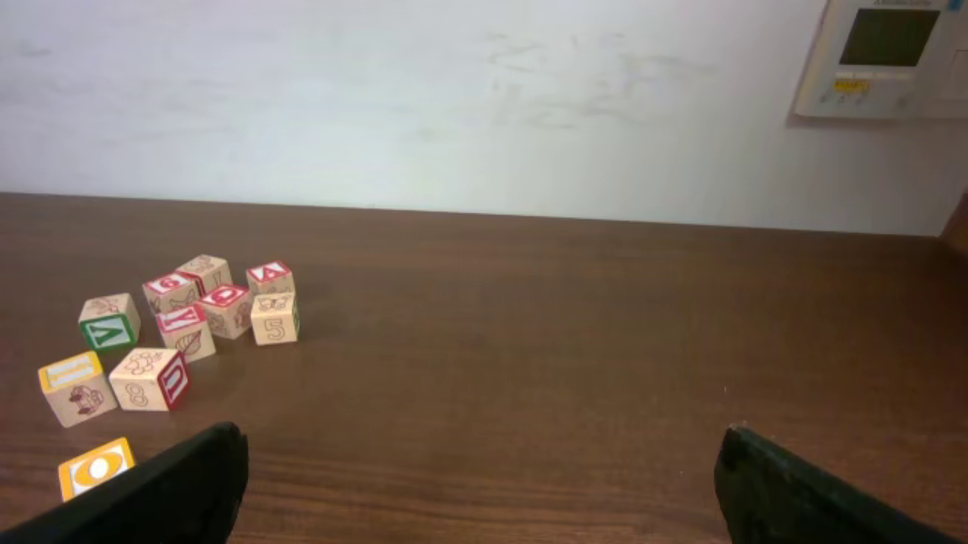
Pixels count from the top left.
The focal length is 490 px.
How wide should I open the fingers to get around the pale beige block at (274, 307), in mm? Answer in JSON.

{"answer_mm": 35}

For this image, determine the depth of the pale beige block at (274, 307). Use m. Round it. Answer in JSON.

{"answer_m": 0.39}

